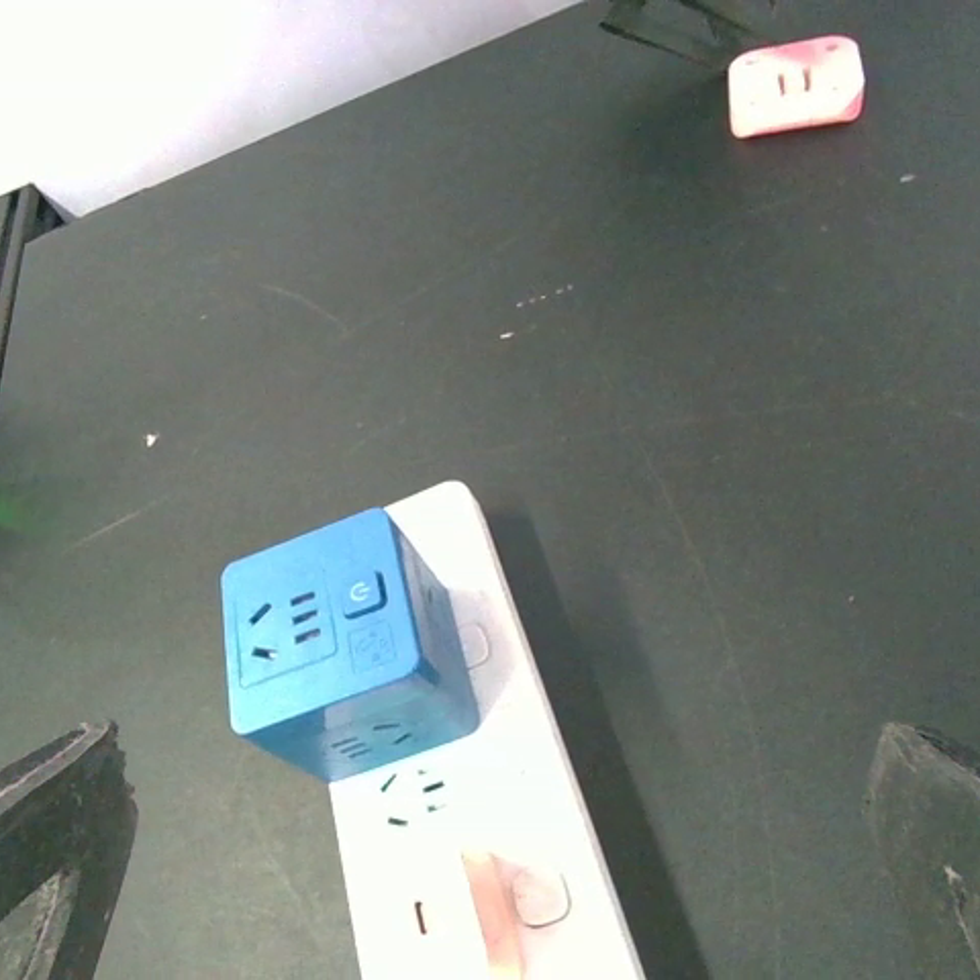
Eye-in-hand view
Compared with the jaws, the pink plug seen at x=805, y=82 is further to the right in the image.
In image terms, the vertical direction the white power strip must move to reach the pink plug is up.
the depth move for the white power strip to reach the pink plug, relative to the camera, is farther
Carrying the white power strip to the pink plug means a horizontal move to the right in the frame.
